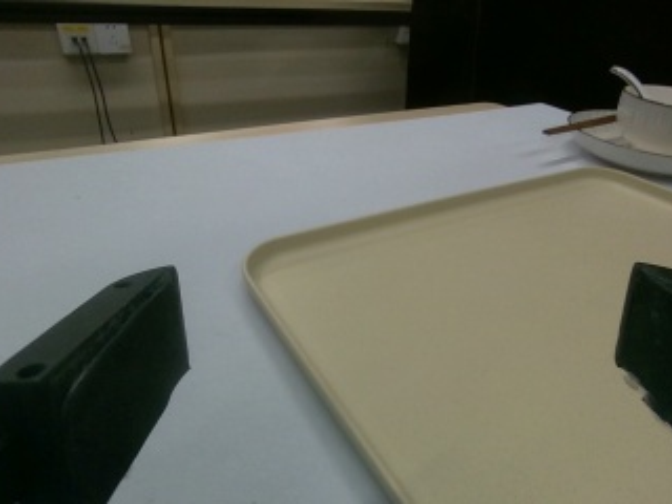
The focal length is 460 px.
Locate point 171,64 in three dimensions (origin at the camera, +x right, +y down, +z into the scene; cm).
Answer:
(-53.9, -61.7, 151.2)

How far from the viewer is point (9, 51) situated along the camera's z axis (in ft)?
4.33

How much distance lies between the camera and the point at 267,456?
0.589 ft

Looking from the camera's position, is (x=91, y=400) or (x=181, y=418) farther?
(x=181, y=418)

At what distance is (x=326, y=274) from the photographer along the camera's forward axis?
11.07 inches

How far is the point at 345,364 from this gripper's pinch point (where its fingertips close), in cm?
11.6

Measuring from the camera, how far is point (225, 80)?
5.296ft

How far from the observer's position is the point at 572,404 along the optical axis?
0.20m

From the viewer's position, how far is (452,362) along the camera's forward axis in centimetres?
22.3

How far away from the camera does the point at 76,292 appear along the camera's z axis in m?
0.26

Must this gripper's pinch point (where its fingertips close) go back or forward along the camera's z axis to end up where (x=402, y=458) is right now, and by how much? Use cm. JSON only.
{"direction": "forward", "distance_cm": 6.6}

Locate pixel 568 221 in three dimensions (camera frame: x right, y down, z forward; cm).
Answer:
(18.4, -2.4, 35.3)

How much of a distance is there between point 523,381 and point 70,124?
1.63 meters

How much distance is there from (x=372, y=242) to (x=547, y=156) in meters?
0.29

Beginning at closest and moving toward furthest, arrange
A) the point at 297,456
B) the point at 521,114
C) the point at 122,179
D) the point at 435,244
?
1. the point at 297,456
2. the point at 435,244
3. the point at 122,179
4. the point at 521,114

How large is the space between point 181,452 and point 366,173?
0.30 meters

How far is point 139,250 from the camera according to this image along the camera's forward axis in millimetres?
300

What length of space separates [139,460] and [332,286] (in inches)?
5.25

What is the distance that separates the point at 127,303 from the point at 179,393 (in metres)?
0.15

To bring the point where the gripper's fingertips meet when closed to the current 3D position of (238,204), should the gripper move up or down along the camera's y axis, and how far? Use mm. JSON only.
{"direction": "up", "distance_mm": 45}

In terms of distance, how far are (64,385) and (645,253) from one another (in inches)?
14.38

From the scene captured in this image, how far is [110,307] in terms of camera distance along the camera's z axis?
2.86 inches

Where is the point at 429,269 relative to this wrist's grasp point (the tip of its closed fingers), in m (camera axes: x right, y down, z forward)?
(0.045, 0.004, 0.177)

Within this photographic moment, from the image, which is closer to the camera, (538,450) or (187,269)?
(538,450)

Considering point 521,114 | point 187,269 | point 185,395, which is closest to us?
point 185,395

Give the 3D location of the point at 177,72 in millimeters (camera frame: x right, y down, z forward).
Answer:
(-526, -598, 1535)

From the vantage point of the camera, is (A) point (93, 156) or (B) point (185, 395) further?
(A) point (93, 156)
